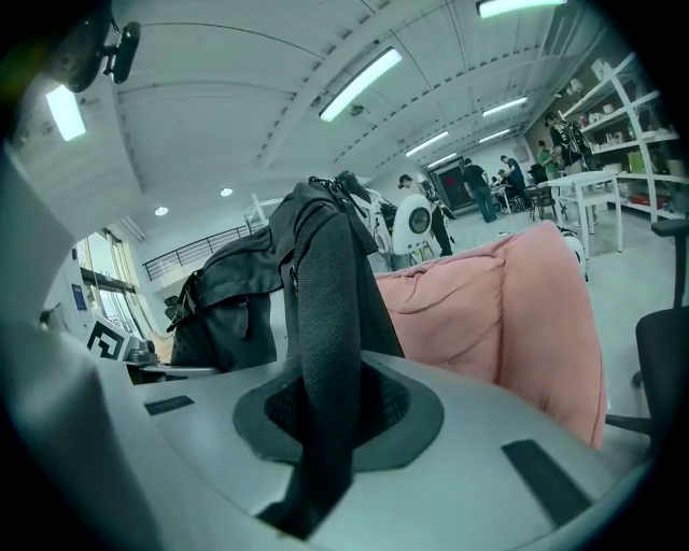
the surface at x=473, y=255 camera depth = 11.6 in.
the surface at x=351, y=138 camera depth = 108.1 in.
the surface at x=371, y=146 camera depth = 130.6 in.
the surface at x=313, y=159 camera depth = 120.6 in.
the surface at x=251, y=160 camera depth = 87.2 in.
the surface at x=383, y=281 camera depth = 17.2 in.
